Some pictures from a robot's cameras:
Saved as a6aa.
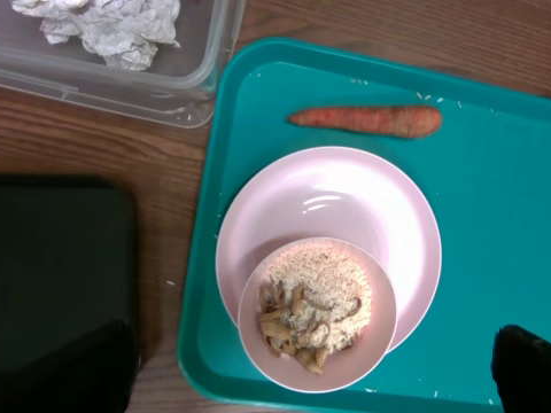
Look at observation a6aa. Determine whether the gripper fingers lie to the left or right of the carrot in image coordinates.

Left

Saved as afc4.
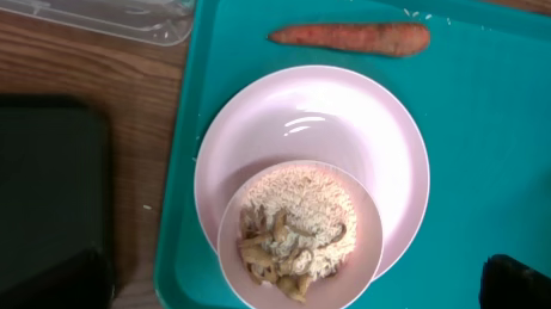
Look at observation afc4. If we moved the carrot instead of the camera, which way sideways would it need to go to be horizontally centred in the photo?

Left

